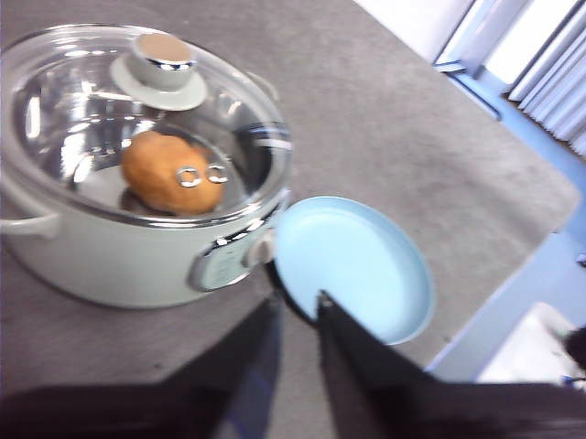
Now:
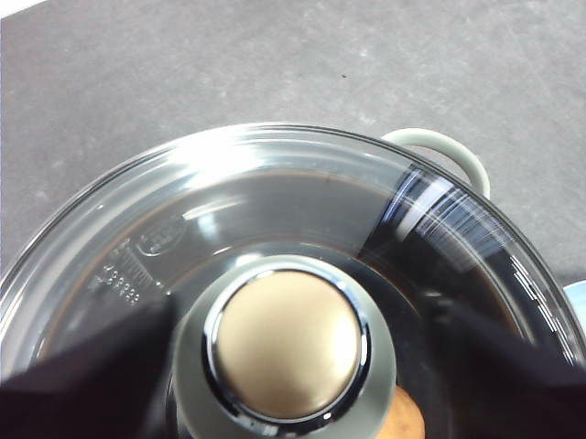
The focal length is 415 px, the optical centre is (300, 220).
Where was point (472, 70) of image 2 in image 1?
[307, 102]
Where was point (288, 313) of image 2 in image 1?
[171, 46]
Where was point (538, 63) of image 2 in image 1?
[346, 110]
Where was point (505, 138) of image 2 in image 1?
[317, 137]
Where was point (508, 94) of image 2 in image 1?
[325, 118]
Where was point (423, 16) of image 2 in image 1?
[286, 68]
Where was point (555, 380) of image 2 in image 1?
on the gripper
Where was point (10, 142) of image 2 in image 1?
out of view
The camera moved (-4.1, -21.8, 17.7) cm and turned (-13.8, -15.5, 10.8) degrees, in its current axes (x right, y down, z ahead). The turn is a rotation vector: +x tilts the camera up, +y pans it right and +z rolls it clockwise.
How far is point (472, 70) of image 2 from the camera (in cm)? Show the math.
In image 1: (307, 102)
Lens distortion: small
Without the rotation = (307, 102) rotated by (13.8, 15.5, -10.8) degrees = (393, -34)
Parallax in y = -34 - 70 = -104 px
Pixels from centre = -34 - 220 = -254 px
Depth = (focal length * move down - pixels from centre * move ahead) / parallax = (415 * (-21.8) - (-254) * 17.7) / (-104) = (-9047 - (-4495.8)) / (-104) = -4551.2 / (-104) = 43.8 cm
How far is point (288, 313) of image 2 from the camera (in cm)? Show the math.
In image 1: (171, 46)
Lens distortion: small
Without the rotation = (171, 46) rotated by (13.8, 15.5, -10.8) degrees = (236, -51)
Parallax in y = -51 - 313 = -364 px
Pixels from centre = -51 - 220 = -271 px
Depth = (focal length * move down - pixels from centre * move ahead) / parallax = (415 * (-21.8) - (-271) * 17.7) / (-364) = (-9047 - (-4796.7)) / (-364) = -4250.3 / (-364) = 11.7 cm
